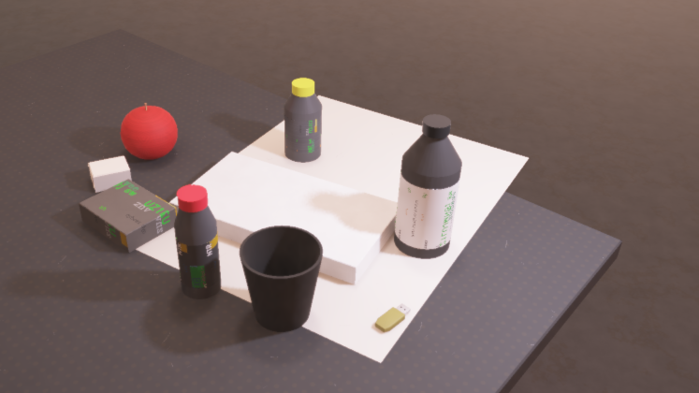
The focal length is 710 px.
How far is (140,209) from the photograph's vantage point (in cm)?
83.8

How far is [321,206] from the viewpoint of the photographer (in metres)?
0.86

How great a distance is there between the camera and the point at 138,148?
941mm

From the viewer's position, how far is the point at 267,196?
2.860ft

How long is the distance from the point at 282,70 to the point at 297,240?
85.86 inches

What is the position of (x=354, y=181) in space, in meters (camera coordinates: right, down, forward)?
(0.006, -0.021, 0.956)

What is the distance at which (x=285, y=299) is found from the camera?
687 millimetres

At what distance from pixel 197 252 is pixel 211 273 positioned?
0.115ft

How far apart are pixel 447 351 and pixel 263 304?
189mm

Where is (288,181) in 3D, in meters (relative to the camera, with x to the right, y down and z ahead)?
(-0.077, -0.018, 0.901)

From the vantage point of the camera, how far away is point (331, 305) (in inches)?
29.80

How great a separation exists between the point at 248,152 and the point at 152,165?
133mm

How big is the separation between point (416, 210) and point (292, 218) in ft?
0.49

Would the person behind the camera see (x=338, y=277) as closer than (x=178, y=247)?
No

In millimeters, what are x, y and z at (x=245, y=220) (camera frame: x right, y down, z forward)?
(-122, 28, 831)

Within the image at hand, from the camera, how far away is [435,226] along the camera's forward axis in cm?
80.1

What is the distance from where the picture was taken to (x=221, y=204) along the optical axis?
0.85 meters

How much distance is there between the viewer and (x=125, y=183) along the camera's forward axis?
2.886 feet

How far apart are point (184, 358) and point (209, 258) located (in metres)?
0.10
